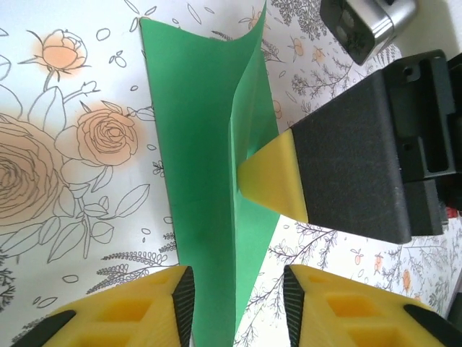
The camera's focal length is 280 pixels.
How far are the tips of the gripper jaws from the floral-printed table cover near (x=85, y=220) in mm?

68mm

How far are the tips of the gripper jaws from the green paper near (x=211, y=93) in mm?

103mm

